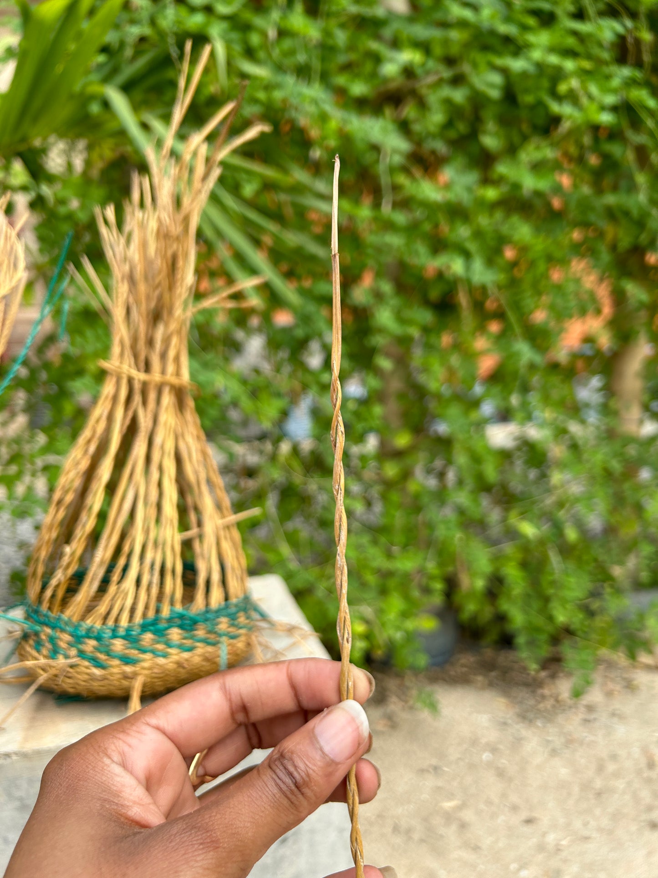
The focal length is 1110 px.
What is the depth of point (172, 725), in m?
0.71
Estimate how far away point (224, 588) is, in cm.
89.3
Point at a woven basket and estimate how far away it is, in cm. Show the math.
Position in the image: (145, 461)
Endpoints: (123, 694), (189, 44)
Span in pixels = sqrt((189 - 123)^2 + (694 - 44)^2) = 653 px
Real span ≈ 50.0 cm
Distance = focal length * real span / span in pixels = 1110 * 50.0 / 653 = 85.0 cm
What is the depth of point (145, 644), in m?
0.81
